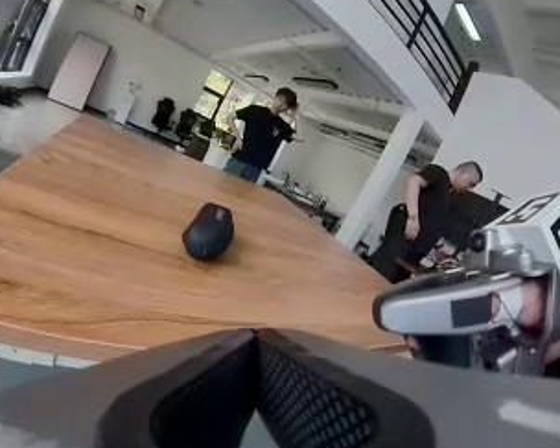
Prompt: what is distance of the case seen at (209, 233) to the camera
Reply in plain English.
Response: 39 centimetres.

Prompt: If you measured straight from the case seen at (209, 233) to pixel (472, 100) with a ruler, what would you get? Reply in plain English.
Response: I get 464 centimetres.

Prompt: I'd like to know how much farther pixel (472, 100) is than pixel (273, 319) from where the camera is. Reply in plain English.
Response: About 313 centimetres.

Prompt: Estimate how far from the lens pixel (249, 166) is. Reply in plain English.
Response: That's 253 centimetres.

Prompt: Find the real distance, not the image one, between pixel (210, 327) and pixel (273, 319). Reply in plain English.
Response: I get 10 centimetres.

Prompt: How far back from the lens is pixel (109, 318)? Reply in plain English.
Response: 22 centimetres or so.

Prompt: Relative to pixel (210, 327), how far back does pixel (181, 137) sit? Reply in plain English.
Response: Something like 504 centimetres.

